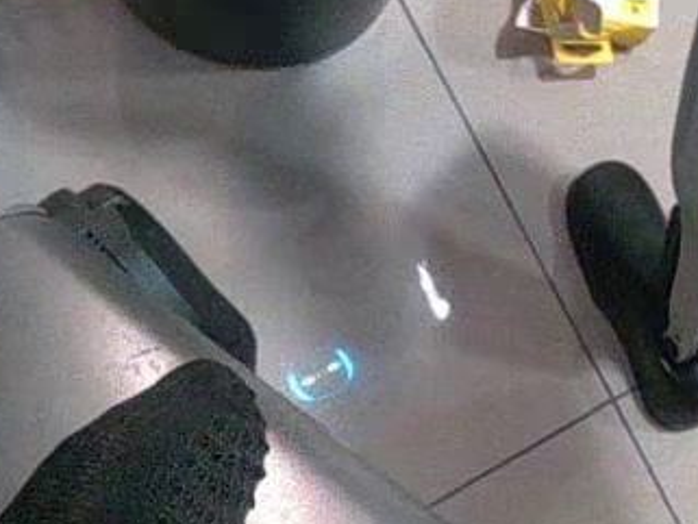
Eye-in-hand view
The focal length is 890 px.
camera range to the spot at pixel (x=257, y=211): 61.5 cm
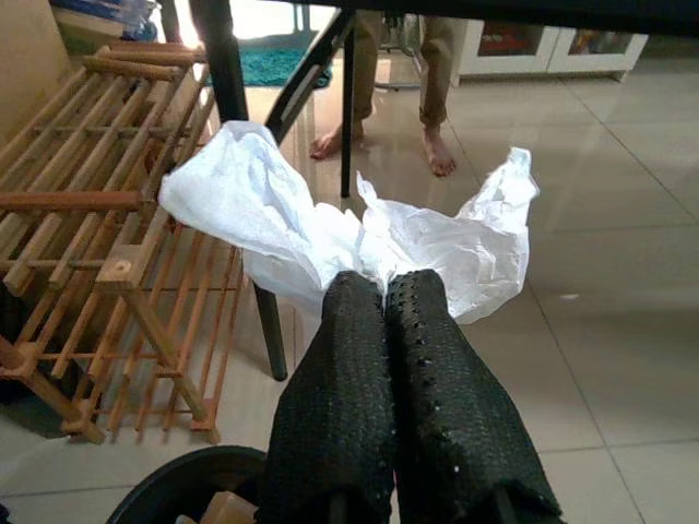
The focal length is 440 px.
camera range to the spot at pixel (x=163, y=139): 62.6 cm
